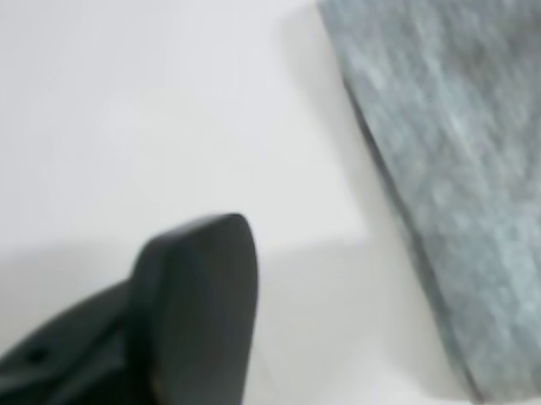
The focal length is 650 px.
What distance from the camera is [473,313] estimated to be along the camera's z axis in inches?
6.31

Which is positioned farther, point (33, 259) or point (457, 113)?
point (33, 259)

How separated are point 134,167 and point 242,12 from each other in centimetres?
5.8

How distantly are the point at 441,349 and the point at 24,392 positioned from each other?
119 millimetres

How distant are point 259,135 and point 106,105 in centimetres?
5.2

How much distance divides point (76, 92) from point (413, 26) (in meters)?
0.108

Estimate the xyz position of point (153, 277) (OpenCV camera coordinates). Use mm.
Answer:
(-14, 10, 87)

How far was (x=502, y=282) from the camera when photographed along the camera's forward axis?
157mm

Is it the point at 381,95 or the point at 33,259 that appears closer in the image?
the point at 381,95

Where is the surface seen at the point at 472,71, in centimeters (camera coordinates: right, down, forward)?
(4.9, -3.2, 15.7)

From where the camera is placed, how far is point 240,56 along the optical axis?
0.623 ft

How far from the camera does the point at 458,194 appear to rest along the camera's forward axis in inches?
6.33

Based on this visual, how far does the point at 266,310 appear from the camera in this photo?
0.638ft

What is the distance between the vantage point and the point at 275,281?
19.2 cm

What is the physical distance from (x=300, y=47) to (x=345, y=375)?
3.58 inches

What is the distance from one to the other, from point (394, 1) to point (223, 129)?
6.0cm

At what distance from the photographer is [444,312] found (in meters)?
0.165

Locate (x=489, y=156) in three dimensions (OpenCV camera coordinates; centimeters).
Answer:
(5.4, -1.2, 15.6)

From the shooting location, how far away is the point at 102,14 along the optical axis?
0.696 feet

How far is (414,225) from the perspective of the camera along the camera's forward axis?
167 millimetres
